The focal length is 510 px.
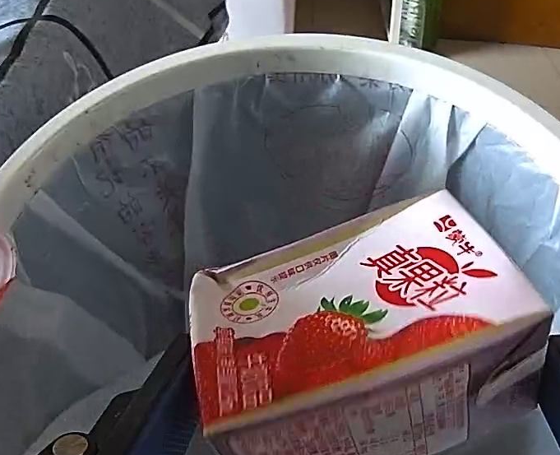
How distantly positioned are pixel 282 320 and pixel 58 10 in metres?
0.270

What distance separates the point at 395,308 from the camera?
0.099 metres

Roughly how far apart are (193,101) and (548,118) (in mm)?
151

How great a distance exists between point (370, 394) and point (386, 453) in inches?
0.91

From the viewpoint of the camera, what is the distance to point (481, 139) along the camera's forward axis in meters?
0.198

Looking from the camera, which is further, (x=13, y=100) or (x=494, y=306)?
(x=13, y=100)

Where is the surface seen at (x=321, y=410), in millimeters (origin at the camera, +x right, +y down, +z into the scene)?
(7, 33, 88)

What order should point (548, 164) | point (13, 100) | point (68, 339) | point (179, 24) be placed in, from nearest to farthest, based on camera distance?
point (548, 164)
point (68, 339)
point (13, 100)
point (179, 24)

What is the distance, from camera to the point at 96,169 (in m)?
0.209

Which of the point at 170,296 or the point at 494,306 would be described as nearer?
the point at 494,306

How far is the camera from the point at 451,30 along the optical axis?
1099mm

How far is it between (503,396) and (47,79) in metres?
0.255

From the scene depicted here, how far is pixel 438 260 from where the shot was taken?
0.106 metres

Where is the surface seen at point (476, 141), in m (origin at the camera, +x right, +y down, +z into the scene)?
(0.082, -0.037, 0.200)

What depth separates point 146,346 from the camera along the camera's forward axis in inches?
10.29

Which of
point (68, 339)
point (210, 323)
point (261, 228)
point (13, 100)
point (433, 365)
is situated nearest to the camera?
point (433, 365)

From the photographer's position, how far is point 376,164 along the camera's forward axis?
234 mm

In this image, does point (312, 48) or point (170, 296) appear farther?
point (170, 296)

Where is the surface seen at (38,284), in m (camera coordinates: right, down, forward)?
(-0.097, 0.022, 0.184)

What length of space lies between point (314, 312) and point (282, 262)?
0.019 meters

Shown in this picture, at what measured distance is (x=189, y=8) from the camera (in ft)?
1.428

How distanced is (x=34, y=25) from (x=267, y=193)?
0.575ft

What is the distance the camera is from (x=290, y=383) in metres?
0.092
